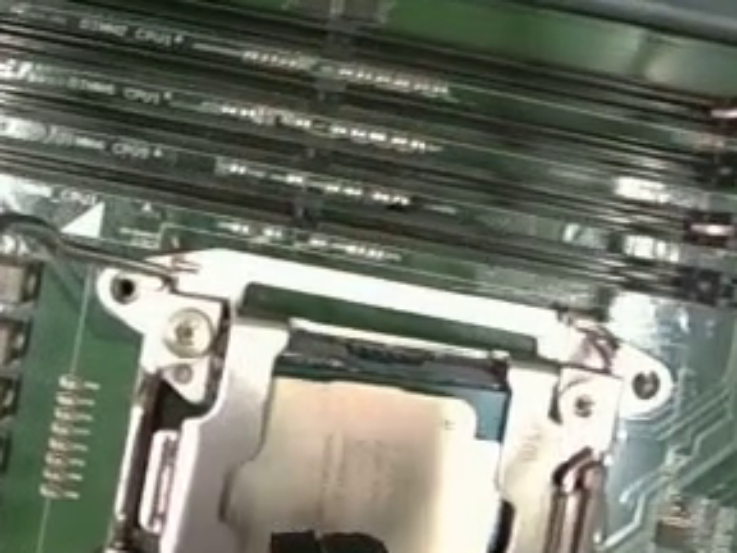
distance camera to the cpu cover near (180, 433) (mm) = 173
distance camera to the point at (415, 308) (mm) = 181
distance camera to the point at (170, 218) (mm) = 175
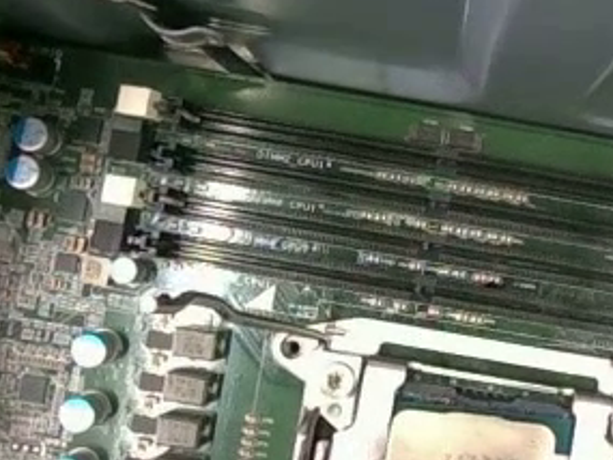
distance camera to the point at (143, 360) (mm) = 211
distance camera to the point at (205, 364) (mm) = 208
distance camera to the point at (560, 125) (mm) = 200
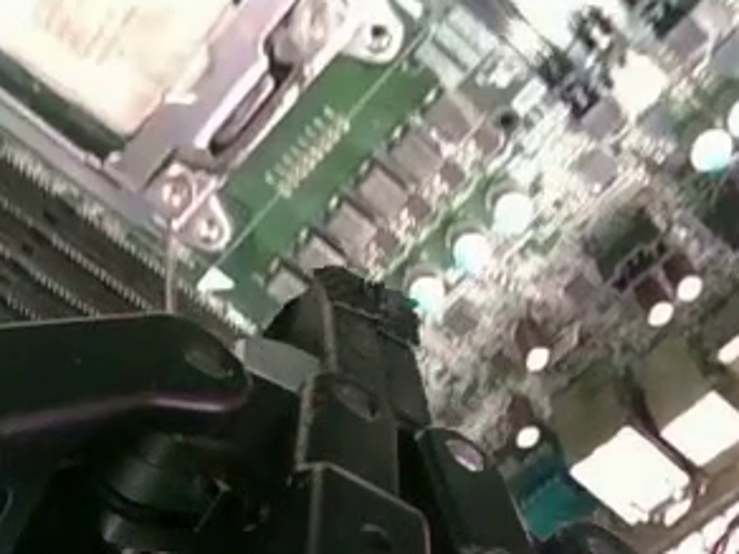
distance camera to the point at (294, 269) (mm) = 230
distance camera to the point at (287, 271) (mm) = 229
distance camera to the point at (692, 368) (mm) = 226
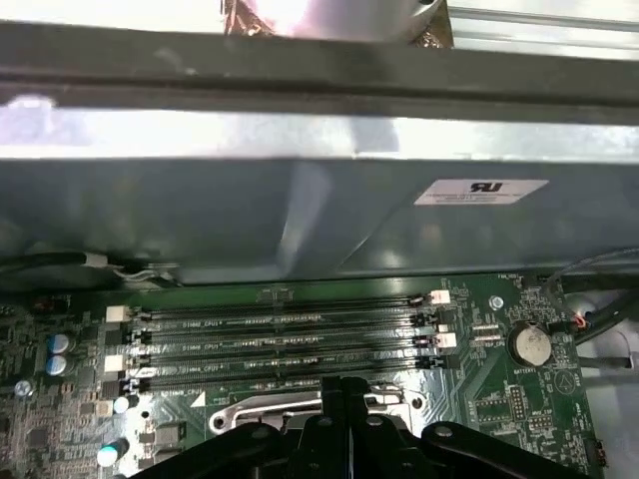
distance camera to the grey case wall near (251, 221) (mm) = 115
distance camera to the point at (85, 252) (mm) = 139
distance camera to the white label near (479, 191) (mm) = 102
